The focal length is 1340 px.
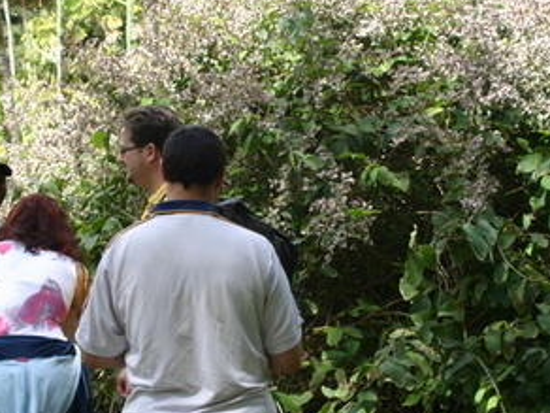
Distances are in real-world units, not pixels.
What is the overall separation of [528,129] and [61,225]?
2351 millimetres

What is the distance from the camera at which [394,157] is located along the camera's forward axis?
622 cm

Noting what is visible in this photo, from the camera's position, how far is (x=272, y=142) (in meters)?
6.03

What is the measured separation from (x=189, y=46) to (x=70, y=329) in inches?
80.6

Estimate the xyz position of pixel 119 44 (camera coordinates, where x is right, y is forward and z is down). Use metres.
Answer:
(-0.84, 7.34, -0.88)

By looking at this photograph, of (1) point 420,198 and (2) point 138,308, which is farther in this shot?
(1) point 420,198

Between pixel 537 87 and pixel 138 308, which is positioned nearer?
pixel 138 308

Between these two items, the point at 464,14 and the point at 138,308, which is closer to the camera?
the point at 138,308

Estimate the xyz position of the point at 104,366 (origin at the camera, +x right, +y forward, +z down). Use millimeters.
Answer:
(-515, 4053, 484)

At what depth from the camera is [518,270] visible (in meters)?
5.70

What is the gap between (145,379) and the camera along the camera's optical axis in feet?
12.7

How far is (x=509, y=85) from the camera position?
5.89 m

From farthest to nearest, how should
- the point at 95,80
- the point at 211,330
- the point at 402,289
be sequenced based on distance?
1. the point at 95,80
2. the point at 402,289
3. the point at 211,330

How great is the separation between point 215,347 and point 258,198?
2.54 metres

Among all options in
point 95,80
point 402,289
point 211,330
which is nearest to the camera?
point 211,330

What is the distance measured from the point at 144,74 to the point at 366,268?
1.45m

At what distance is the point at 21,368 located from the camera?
4763 mm

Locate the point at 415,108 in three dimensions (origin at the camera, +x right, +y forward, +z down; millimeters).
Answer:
(643, 6137, -448)

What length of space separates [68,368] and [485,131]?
2183mm

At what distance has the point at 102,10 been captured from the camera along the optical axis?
45838mm

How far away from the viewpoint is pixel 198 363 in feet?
12.5

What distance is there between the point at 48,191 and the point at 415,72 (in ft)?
6.69

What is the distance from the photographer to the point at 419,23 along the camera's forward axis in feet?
21.1
